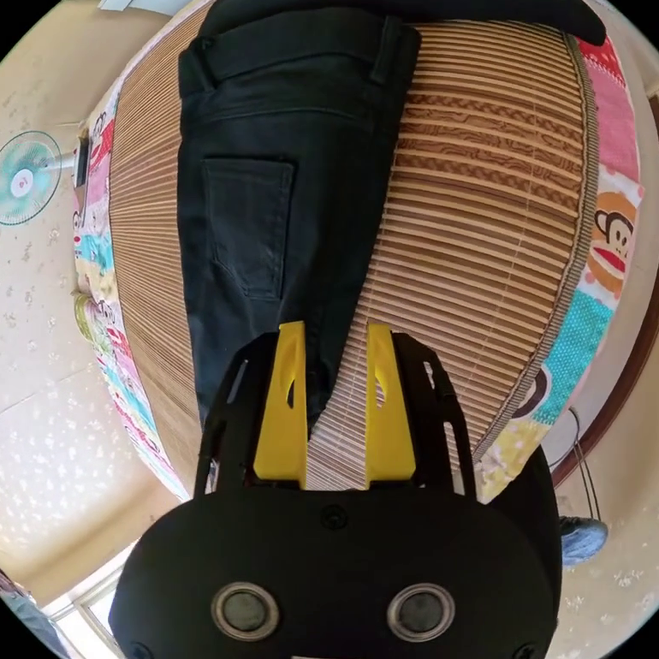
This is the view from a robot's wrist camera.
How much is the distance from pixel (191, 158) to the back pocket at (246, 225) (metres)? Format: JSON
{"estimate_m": 0.08}
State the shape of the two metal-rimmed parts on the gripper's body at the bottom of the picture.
They are round.
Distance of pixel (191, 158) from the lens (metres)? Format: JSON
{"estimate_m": 0.15}
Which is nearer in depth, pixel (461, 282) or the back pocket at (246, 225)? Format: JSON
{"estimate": "pixel (461, 282)"}
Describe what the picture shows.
A gripper with yellow fingertips reaches over folded black pants lying on a brown striped mat, with colorful patterned fabric around the mat's edges and a fan off to the left.
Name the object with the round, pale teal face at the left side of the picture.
It is an electric fan.
